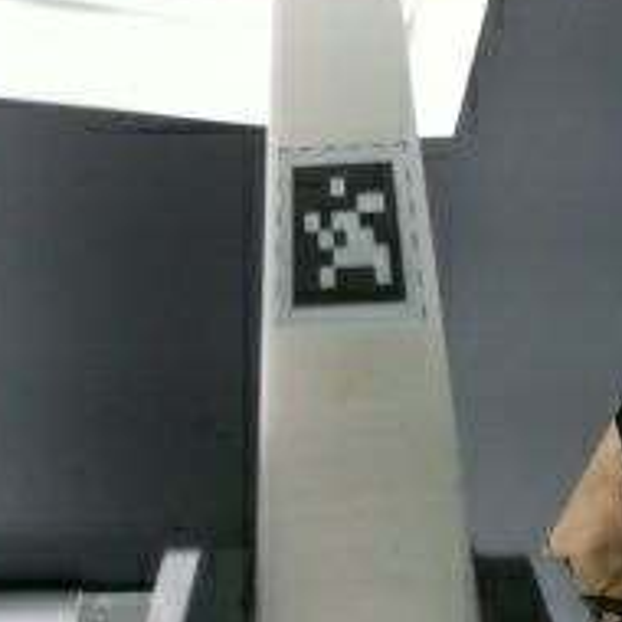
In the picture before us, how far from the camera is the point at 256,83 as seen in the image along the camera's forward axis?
16.7 cm

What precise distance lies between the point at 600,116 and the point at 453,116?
97 millimetres

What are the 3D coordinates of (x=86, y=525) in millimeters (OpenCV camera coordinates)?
(-152, 82, 358)

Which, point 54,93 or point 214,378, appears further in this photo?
point 214,378

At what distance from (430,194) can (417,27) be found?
8.5cm

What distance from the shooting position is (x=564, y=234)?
0.266m

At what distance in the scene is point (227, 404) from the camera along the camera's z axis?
306 mm

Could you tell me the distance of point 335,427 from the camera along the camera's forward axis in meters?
0.080

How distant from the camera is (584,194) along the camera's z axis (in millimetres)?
254

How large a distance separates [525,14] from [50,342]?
242 mm

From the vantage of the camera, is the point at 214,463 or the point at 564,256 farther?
the point at 214,463

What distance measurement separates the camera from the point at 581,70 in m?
0.221

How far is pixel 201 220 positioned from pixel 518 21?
0.476 feet

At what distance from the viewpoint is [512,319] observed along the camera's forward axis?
0.960 feet

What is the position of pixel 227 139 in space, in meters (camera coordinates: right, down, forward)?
(-0.035, -0.041, 0.220)

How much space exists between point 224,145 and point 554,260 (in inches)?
6.97

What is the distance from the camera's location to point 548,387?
0.327 metres

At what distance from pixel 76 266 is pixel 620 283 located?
11.29 inches

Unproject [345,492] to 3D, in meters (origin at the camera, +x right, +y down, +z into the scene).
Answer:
(0.005, 0.015, 0.077)

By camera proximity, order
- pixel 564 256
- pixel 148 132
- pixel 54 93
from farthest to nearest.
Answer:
pixel 564 256
pixel 148 132
pixel 54 93

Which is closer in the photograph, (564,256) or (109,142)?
(109,142)

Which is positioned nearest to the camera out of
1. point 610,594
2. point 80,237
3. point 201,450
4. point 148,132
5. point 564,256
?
point 148,132

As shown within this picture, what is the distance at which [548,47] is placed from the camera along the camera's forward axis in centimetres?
21.5
